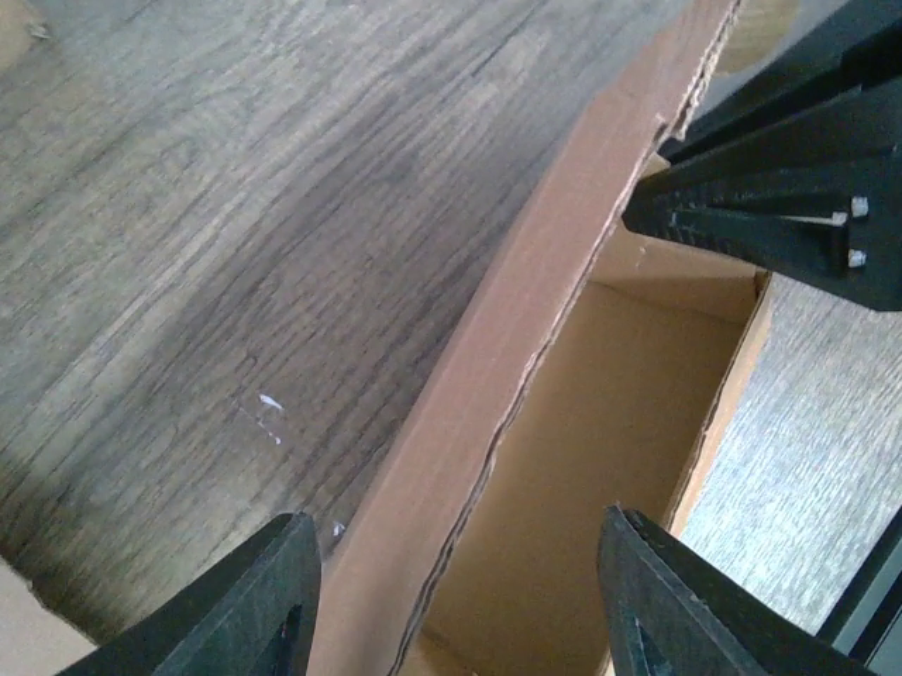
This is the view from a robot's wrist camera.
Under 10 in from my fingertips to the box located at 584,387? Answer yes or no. yes
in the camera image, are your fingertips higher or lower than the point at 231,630 higher
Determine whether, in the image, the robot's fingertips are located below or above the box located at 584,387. below
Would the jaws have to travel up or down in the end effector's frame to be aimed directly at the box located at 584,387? down
